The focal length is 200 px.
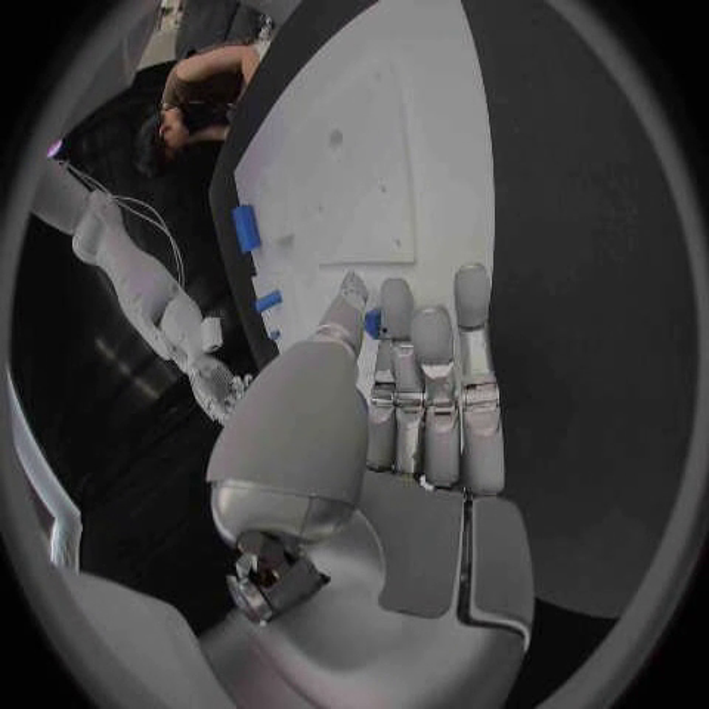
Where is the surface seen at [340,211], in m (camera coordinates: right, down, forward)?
(-0.014, -0.093, 0.147)

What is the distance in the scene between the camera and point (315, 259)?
20.0 cm

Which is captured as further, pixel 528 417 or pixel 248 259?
pixel 248 259

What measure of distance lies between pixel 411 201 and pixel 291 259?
0.176 meters

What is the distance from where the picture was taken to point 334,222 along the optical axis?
0.511 feet

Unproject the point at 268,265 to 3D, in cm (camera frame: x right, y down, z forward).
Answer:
(-14.7, -11.8, 29.7)

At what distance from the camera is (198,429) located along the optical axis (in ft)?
3.478

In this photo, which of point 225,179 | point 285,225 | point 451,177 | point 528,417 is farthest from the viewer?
point 225,179

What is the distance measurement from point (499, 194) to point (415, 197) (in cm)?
5.1

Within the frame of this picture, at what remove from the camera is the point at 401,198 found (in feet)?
0.357

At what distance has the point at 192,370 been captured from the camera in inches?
14.66

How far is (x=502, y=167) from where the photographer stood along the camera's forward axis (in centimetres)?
7.0

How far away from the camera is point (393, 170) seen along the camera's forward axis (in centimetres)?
10.3

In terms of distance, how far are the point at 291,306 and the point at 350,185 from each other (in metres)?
0.178

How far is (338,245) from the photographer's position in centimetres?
16.3

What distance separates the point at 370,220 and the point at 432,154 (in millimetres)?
56

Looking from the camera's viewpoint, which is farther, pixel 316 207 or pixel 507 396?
pixel 316 207

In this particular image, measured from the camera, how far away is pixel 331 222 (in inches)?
6.24

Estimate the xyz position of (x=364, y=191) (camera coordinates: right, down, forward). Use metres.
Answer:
(0.005, -0.092, 0.124)

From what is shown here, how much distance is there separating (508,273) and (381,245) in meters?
0.085

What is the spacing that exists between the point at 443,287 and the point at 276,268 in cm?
24.7

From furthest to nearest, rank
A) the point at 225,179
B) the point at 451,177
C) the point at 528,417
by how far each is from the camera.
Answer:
the point at 225,179 > the point at 528,417 > the point at 451,177

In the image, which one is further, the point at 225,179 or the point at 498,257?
the point at 225,179
